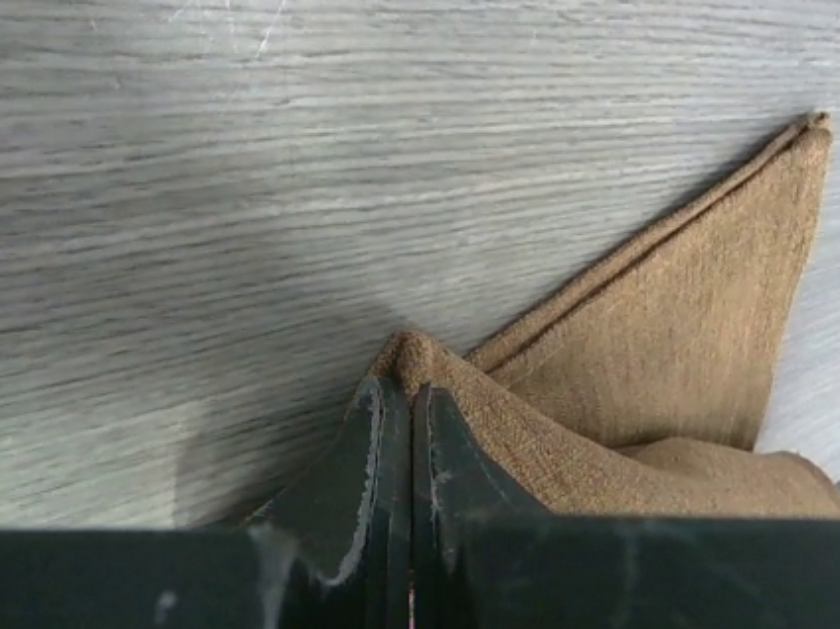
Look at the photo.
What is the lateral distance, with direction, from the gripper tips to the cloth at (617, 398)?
Looks like 5.6 centimetres right.

